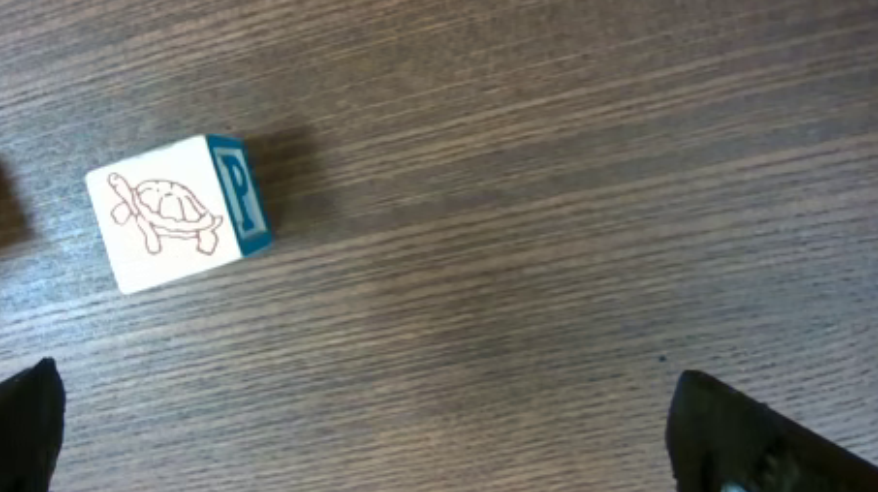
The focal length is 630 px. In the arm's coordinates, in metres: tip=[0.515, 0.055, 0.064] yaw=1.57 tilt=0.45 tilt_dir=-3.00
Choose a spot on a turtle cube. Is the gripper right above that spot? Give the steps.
Turtle cube: at (175, 194)
Going straight down, the gripper lands at: (385, 307)
Gap right in the picture ≈ -0.047 m
Gap up in the picture ≈ 0.031 m
Picture right, in the arm's axes = (cos(yaw), sin(yaw)) = (cos(1.57), sin(1.57)) = (0.001, 1.000)
Picture up, in the arm's axes = (-sin(yaw), cos(yaw)) = (-1.000, 0.001)
Move = gap right * picture right + gap up * picture up = -0.047 * (0.001, 1.000) + 0.031 * (-1.000, 0.001) = (-0.031, -0.047) m
Target = tip + move = (0.515, 0.055) + (-0.031, -0.047) = (0.484, 0.008) m
Distance to move = sqrt((-0.031)^2 + (-0.047)^2) = 0.056 m
Lined up (within 0.02 m)? 0.056 >= 0.02, so no
